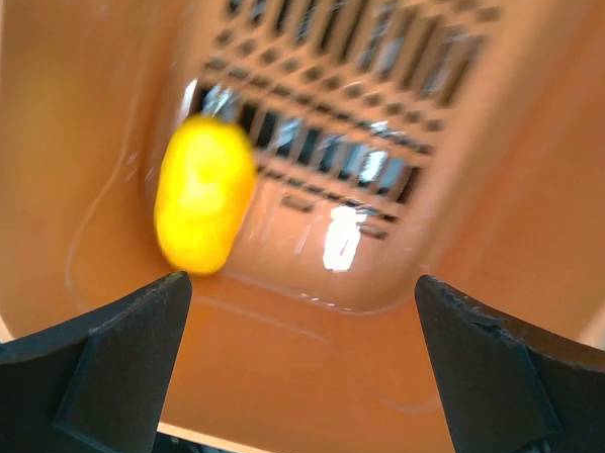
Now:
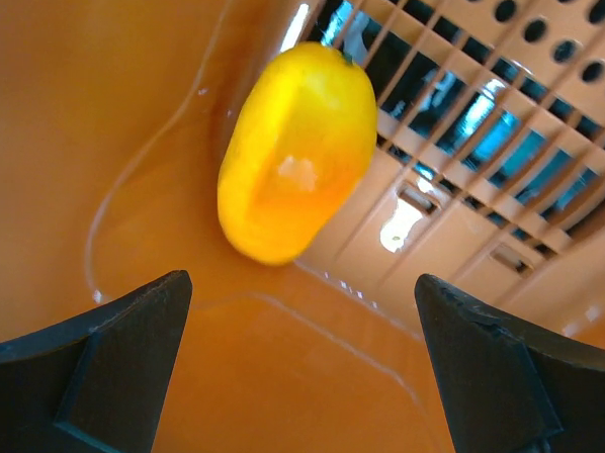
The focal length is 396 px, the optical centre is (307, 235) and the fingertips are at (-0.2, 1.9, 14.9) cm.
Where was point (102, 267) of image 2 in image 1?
[79, 286]
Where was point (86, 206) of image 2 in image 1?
[61, 250]
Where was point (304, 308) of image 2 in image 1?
[238, 304]
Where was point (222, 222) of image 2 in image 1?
[163, 248]
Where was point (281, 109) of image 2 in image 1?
[188, 161]
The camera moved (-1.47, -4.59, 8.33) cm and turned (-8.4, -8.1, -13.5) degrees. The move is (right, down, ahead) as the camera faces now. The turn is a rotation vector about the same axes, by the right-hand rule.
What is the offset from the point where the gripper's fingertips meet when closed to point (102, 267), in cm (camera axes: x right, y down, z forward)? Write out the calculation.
Same point in image 1: (79, 286)
Lens distortion: small
With the camera's turn undone = (79, 286) rotated by (8.4, 8.1, 13.5) degrees = (149, 182)
Shift in y = 182 - 267 = -85 px
Pixels from centre = 182 - 235 = -53 px
Depth = (focal length × move down - pixels from centre × move ahead) / shift = (396 × (-4.59) - (-53) × 8.33) / (-85) = (-1817.64 - (-441.49)) / (-85) = -1376.15 / (-85) = 16.2 cm
Right of the camera = (x - centre x) × depth / focal length = (102 - 307) × 16.2 / 396 = -8.4 cm
Down from the camera = (y - centre y) × depth / focal length = (267 - 235) × 16.2 / 396 = 1.3 cm
From the fingertips = (right, down, depth) - fingertips = (-8.4, 1.3, 16.2) - (-0.2, 1.9, 14.9) = (-8.2, -0.6, 1.3) cm
Between the fingers? no
